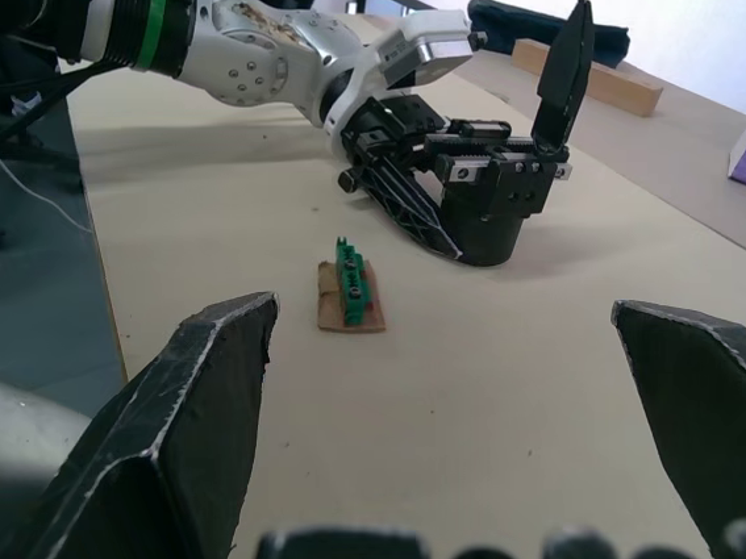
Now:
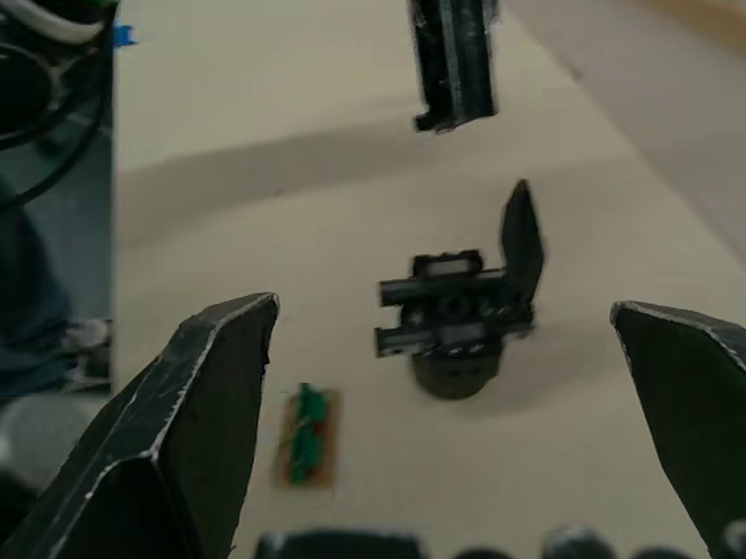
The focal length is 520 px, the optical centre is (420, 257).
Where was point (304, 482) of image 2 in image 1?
[358, 321]
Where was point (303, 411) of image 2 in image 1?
[347, 256]
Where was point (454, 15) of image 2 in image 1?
moved
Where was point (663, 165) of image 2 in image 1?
[592, 151]
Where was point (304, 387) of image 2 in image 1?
[344, 241]
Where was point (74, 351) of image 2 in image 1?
out of view
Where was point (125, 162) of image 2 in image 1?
[87, 101]
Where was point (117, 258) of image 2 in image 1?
[90, 163]
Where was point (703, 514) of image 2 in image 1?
on the gripper
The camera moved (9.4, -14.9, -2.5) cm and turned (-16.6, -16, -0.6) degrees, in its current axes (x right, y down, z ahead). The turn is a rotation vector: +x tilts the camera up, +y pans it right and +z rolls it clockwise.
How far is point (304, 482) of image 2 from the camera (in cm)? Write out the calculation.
Match in image 1: (358, 321)
Lens distortion: small
With the camera's turn undone = (358, 321) rotated by (16.6, 16, 0.6) degrees = (505, 168)
Shift in y = 168 − 482 = -314 px
Pixels from centre = 168 − 257 = -89 px
Depth = (focal length × move down − pixels from centre × move ahead) ÷ shift = (520 × (-14.9) − (-89) × (-2.5)) ÷ (-314) = (-7748 − 222.5) ÷ (-314) = -7970.5 ÷ (-314) = 25.4 cm
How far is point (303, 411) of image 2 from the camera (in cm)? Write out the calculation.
Match in image 1: (347, 256)
Lens distortion: small
With the camera's turn undone = (347, 256) rotated by (16.6, 16, 0.6) degrees = (495, 100)
Shift in y = 100 − 411 = -311 px
Pixels from centre = 100 − 257 = -157 px
Depth = (focal length × move down − pixels from centre × move ahead) ÷ shift = (520 × (-14.9) − (-157) × (-2.5)) ÷ (-311) = (-7748 − 392.5) ÷ (-311) = -8140.5 ÷ (-311) = 26.2 cm
